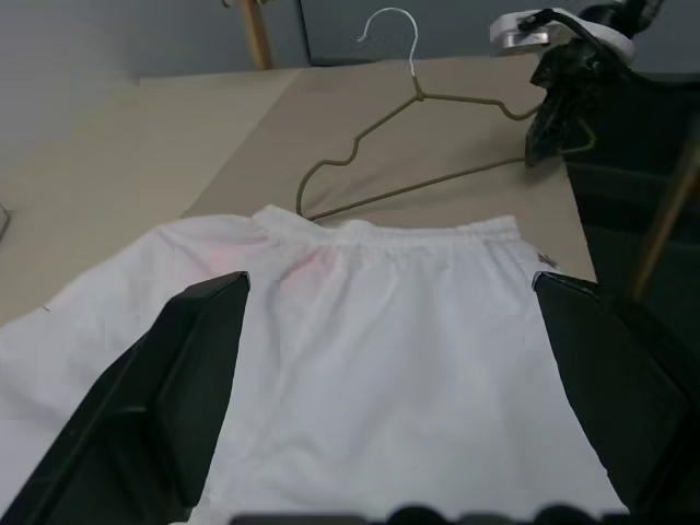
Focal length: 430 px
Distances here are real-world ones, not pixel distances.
The segment joining the spot at pixel (128, 88) and the spot at pixel (573, 231) has a length of 82 cm.
Going straight from the spot at pixel (301, 293) to the spot at pixel (225, 198) covers 20 cm.
Given the spot at pixel (470, 339) and the spot at pixel (128, 88), the farther one from the lens is the spot at pixel (128, 88).
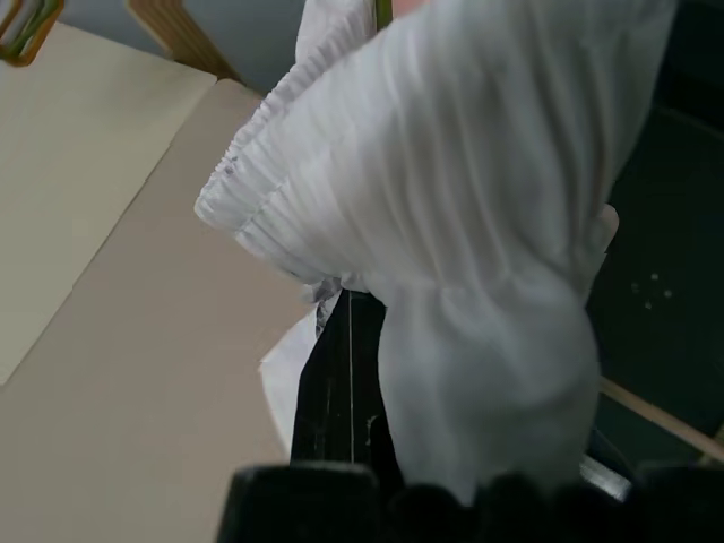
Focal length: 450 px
The segment joining the spot at pixel (696, 482) and the spot at pixel (194, 304) has a length of 36 cm.
Going straight from the spot at pixel (153, 363) to the spot at pixel (479, 27) covers 35 cm.
